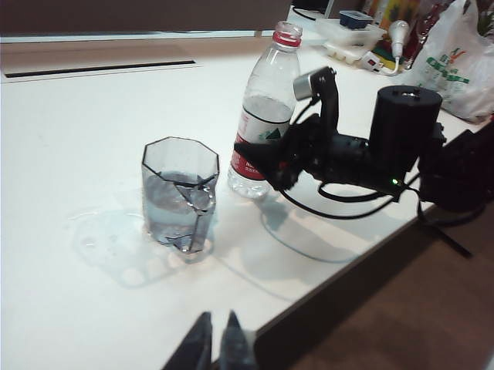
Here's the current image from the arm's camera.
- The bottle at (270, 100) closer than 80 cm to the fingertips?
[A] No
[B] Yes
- [B] Yes
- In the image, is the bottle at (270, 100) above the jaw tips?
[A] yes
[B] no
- [A] yes
